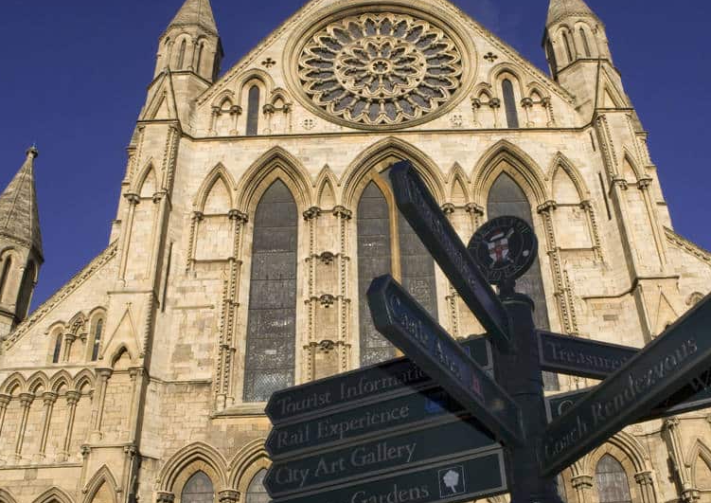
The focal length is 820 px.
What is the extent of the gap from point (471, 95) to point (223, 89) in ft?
21.0

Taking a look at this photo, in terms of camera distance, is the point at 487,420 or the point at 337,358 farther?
the point at 337,358

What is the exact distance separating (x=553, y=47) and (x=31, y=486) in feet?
55.4

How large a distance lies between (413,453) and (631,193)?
1511 cm

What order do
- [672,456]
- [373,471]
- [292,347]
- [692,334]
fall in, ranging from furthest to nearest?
[292,347], [672,456], [373,471], [692,334]

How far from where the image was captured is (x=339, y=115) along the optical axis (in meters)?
21.2

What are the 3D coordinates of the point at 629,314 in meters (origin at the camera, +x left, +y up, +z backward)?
(-5.72, -1.32, -16.99)

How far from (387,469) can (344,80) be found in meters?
18.5

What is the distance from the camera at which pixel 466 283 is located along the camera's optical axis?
159 inches

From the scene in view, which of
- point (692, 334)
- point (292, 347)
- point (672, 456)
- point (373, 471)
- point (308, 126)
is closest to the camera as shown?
point (692, 334)

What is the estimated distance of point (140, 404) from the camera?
15389mm

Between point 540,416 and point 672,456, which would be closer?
point 540,416

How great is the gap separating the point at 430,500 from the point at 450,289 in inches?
529

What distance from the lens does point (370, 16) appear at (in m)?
23.6

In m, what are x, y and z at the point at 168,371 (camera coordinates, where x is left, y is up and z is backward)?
(3.77, -2.43, -16.57)

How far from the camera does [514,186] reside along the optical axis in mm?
19881

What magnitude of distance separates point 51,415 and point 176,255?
431 centimetres

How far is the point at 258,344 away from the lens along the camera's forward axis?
17.4m

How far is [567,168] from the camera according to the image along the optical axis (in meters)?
19.5

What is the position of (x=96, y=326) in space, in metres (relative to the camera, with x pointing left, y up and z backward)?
(5.47, -1.58, -17.34)

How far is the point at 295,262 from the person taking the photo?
18638 mm

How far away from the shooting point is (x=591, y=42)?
2197cm

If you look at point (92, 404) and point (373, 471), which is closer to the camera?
point (373, 471)
